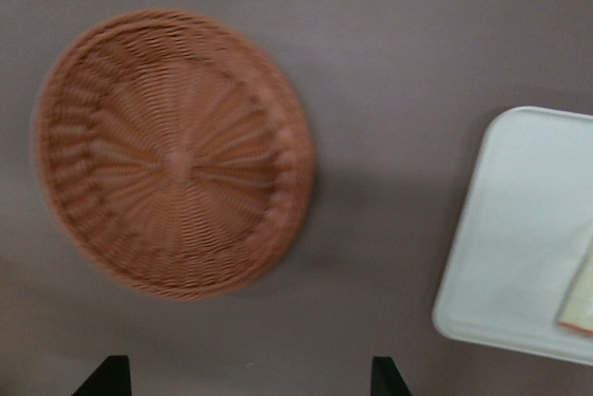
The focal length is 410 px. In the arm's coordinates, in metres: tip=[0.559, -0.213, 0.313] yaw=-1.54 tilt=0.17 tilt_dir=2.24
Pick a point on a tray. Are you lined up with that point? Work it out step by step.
Tray: at (535, 226)
Spot straight below the gripper: (310, 202)
Gap right in the picture ≈ 0.241 m
Gap up in the picture ≈ -0.021 m
Picture right, in the arm's axes = (cos(yaw), sin(yaw)) = (cos(-1.54), sin(-1.54)) = (0.031, -1.000)
Picture up, in the arm's axes = (-sin(yaw), cos(yaw)) = (1.000, 0.031)
Move = gap right * picture right + gap up * picture up = 0.241 * (0.031, -1.000) + (-0.021) * (1.000, 0.031) = (-0.014, -0.242) m
Goal = tip + move = (0.559, -0.213) + (-0.014, -0.242) = (0.545, -0.455) m
Distance to move = sqrt((-0.014)^2 + (-0.242)^2) = 0.242 m
Lined up (within 0.02 m)? 0.242 >= 0.02, so no
